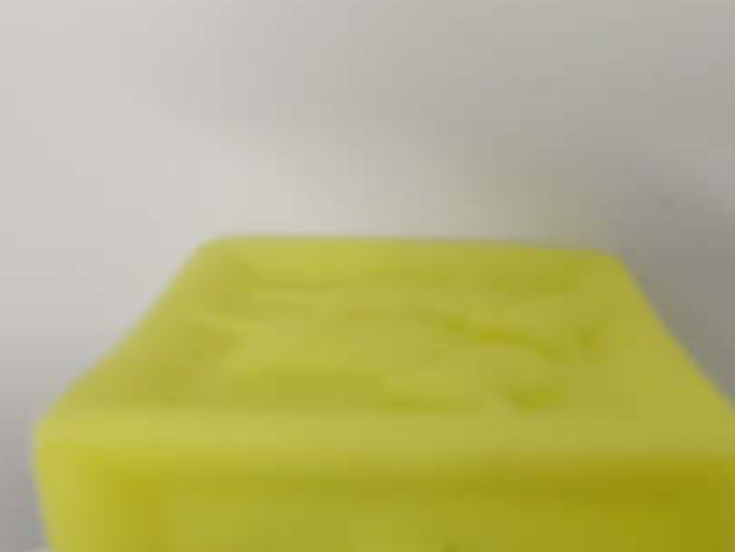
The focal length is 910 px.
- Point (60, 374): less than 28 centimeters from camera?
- Yes.
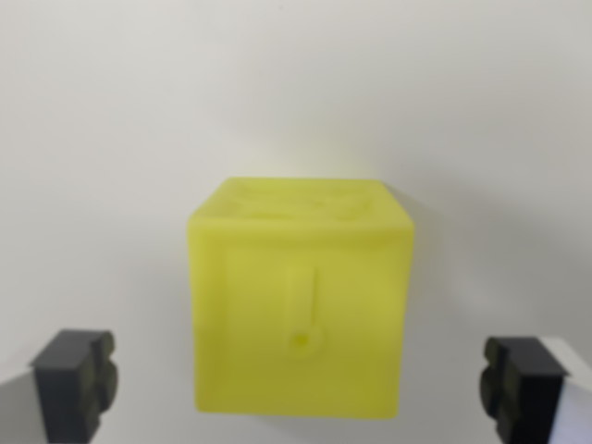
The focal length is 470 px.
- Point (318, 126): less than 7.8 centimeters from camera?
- No.
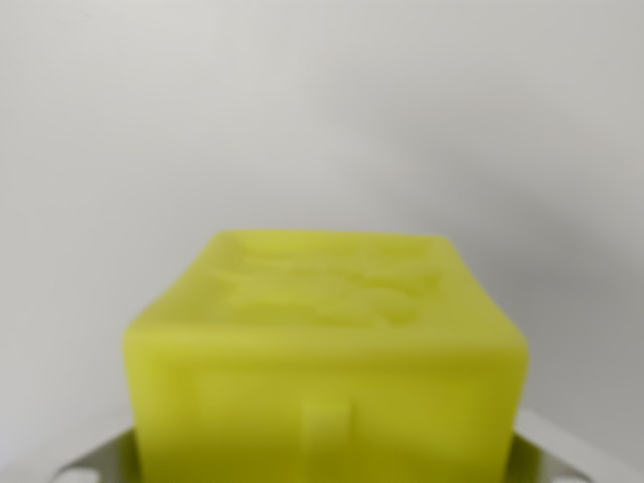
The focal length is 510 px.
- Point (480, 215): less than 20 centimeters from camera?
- No.
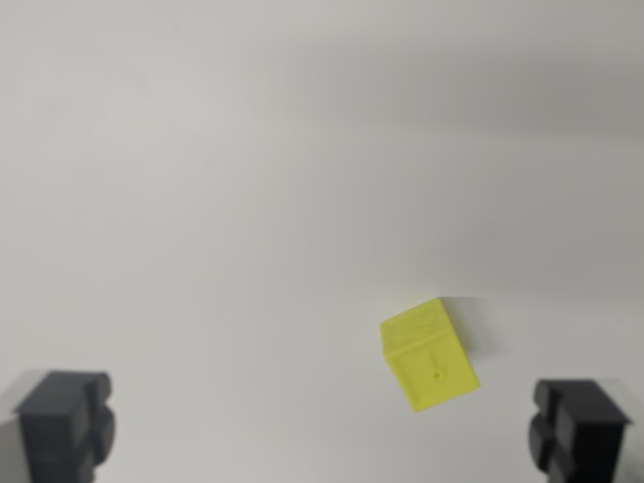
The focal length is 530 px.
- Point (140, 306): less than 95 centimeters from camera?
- Yes.
